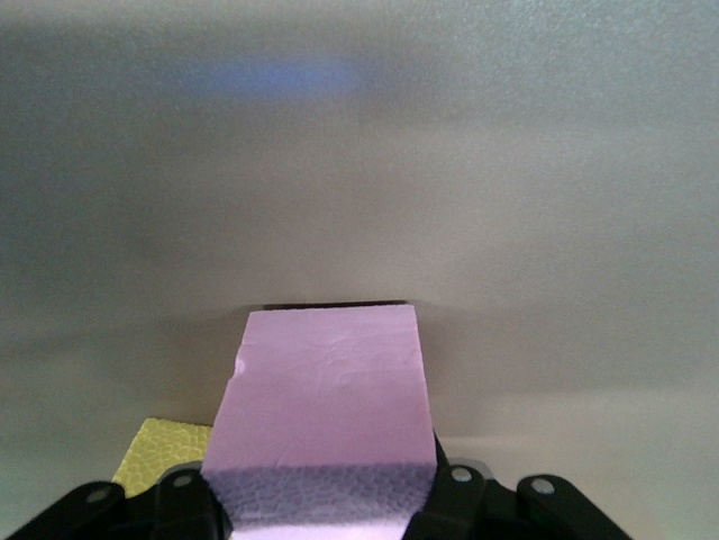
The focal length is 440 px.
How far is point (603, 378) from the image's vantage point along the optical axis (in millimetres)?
179

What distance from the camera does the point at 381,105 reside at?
0.127m

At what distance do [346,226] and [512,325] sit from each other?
0.246ft

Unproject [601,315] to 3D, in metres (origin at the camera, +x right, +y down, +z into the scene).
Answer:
(0.090, 0.016, 0.163)

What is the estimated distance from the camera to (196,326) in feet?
0.554

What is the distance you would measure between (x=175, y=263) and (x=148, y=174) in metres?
0.032

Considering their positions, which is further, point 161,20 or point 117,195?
point 117,195

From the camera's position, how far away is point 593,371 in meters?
0.177

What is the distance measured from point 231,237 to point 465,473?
0.337ft

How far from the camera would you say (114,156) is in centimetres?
13.7

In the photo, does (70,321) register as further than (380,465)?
Yes

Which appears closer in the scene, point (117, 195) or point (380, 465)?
point (380, 465)

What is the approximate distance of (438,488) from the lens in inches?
4.18

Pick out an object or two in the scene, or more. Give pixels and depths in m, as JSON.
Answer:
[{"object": "pink block", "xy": [327, 394], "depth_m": 0.124}, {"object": "yellow block", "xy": [158, 453], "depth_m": 0.174}]

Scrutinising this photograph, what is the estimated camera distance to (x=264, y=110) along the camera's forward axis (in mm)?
129

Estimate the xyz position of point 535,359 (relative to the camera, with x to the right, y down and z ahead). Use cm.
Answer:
(6.9, 3.5, 17.4)

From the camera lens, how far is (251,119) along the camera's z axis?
0.130 m

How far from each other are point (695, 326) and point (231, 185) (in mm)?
178
